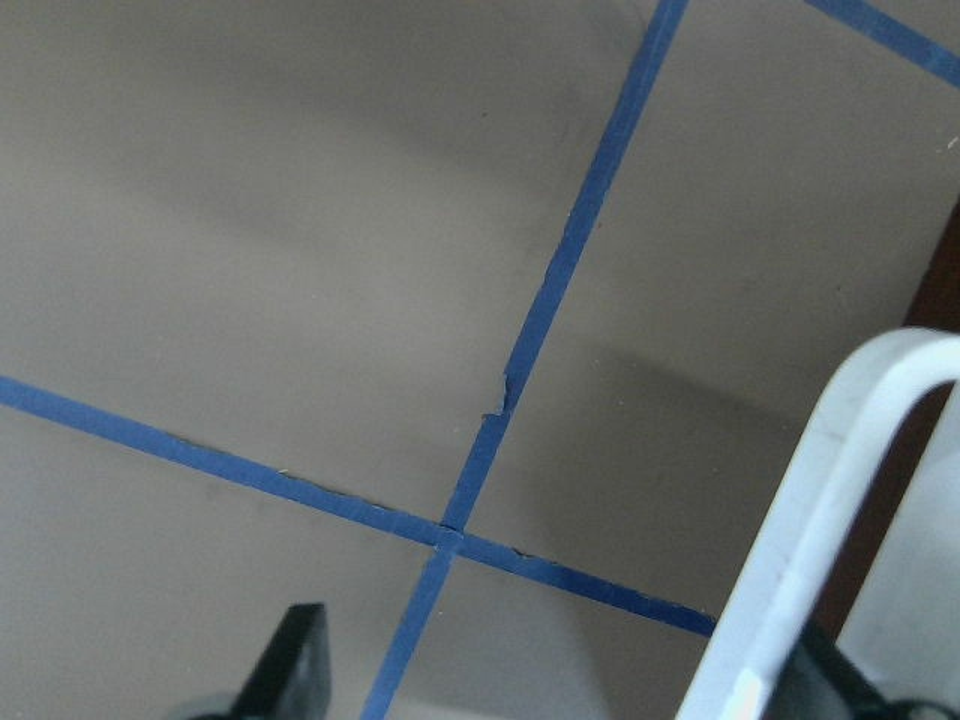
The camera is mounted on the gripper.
<question>How far left or right of the fingertips is the handle @ (816, 495)?
1. right by 2 inches
2. left by 2 inches</question>
<answer>1.</answer>
<question>To center the gripper's aim on the handle @ (816, 495), which vertical direction in the camera picture?
1. down
2. up</question>
<answer>2.</answer>
